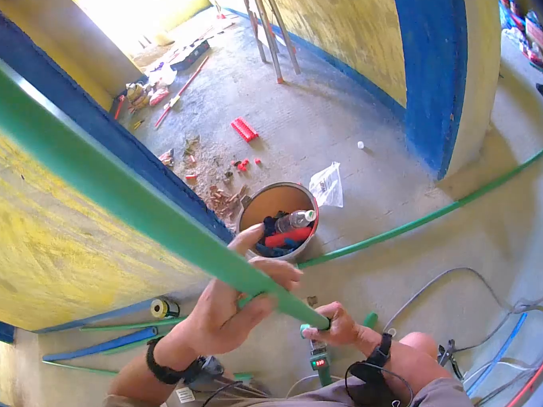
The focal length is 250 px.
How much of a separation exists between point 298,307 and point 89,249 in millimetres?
583

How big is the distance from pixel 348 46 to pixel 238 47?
1.479m

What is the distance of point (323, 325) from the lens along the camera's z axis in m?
0.402

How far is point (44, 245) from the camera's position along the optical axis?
453mm

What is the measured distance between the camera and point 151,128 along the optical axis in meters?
1.892

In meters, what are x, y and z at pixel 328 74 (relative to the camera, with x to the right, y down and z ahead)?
(0.399, -0.808, 1.383)

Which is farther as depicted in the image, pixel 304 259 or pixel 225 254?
pixel 304 259

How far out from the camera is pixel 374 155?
101.3 centimetres

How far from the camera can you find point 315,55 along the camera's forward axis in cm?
152.2

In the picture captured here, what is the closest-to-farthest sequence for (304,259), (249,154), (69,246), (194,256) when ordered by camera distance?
(194,256) < (69,246) < (304,259) < (249,154)

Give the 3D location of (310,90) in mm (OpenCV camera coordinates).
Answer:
(262, -682, 1377)

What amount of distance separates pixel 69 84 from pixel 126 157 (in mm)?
237

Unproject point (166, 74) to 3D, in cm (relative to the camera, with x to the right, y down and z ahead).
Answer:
(-110.6, -148.7, 231.3)

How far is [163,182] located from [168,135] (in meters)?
1.234

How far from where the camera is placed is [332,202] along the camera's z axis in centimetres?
94.6

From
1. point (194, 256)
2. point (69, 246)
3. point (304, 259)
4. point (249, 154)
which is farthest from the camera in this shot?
point (249, 154)

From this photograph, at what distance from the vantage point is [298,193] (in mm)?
977

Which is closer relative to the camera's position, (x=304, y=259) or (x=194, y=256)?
(x=194, y=256)

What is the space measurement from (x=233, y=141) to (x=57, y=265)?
1.093 meters

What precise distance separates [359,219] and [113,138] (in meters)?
0.853

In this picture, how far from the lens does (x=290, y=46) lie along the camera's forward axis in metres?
1.319

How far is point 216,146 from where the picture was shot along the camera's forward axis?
140.0 centimetres
